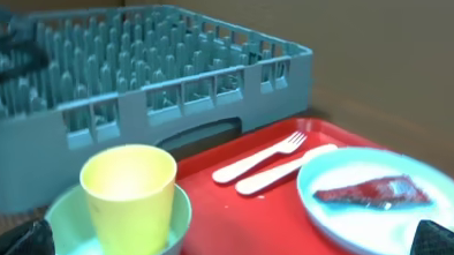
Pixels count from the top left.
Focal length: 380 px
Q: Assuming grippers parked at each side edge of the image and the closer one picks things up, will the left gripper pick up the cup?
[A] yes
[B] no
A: [A]
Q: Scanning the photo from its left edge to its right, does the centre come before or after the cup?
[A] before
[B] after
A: [B]
